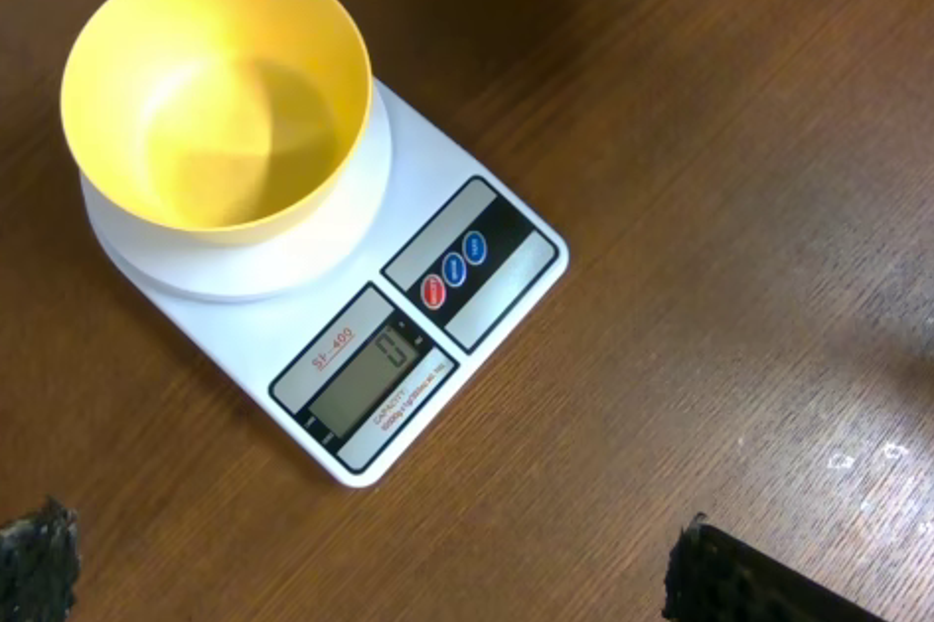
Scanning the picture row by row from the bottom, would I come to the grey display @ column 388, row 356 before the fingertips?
No.

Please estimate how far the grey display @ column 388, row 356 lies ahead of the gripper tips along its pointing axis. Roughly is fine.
About 7 inches.

